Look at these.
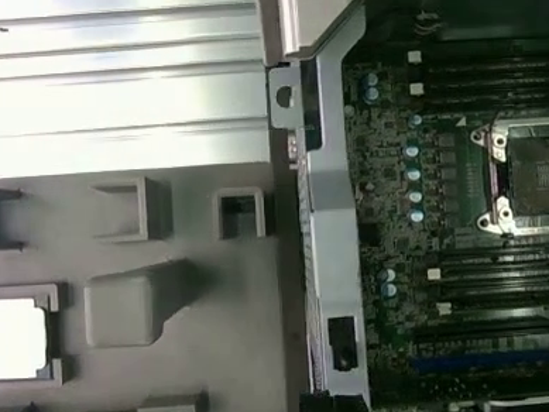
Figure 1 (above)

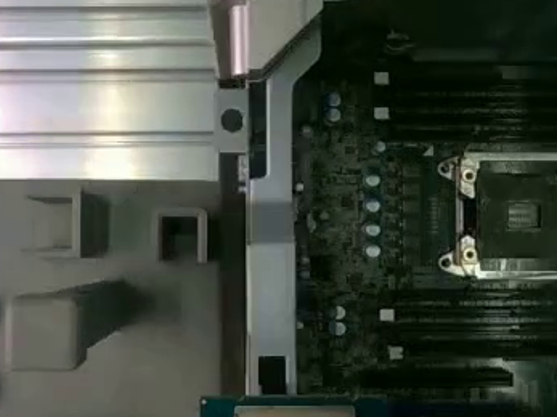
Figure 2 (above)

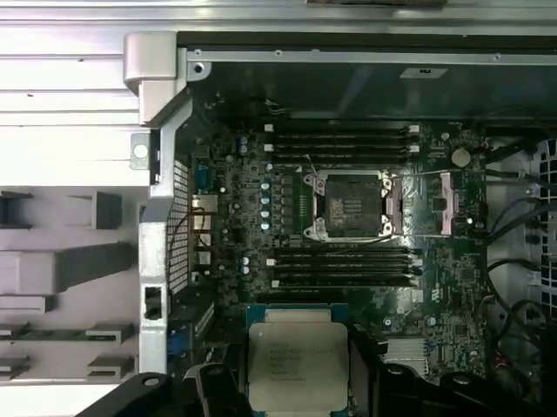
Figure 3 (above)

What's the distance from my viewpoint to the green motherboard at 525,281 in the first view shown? 0.351 m
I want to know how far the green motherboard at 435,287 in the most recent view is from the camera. 0.361 m
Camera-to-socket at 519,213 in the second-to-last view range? 0.381 m
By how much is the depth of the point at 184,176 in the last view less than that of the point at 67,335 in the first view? 0.051 m
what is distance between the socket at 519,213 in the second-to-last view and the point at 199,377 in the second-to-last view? 0.214 m
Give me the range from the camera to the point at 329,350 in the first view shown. 0.204 m
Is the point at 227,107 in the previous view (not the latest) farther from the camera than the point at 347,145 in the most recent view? No
